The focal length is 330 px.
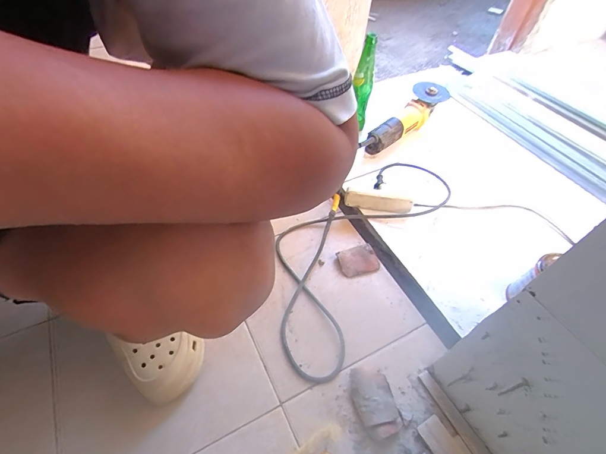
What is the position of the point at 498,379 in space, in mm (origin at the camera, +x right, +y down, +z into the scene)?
(240, 187, 406)

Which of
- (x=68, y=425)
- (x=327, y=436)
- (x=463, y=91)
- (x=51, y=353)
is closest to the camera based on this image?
(x=327, y=436)

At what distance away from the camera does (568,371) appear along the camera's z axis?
0.323 metres

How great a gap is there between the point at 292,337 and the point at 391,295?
209 millimetres

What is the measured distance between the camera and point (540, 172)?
857 mm

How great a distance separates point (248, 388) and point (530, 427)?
37.9 cm

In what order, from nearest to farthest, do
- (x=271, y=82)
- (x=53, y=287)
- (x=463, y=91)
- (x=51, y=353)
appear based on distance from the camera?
(x=271, y=82) < (x=53, y=287) < (x=51, y=353) < (x=463, y=91)

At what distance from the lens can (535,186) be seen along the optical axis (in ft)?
2.925

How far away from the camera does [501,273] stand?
0.641 m

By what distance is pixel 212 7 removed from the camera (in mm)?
157

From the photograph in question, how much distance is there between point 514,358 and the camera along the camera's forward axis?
373mm

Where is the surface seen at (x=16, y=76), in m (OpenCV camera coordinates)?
(-0.078, -0.041, 0.091)

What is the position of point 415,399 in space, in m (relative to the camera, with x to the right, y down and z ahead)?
(0.176, 0.271, 0.520)

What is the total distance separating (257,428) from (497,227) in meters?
0.616

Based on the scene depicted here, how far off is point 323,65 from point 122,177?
128 millimetres

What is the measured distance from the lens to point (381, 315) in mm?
611

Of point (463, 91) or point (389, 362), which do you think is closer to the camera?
point (389, 362)

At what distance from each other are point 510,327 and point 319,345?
0.298 m

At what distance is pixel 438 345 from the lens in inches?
22.60

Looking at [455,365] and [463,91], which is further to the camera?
[463,91]

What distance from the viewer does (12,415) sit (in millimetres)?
507

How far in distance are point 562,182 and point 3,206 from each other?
102.1 centimetres
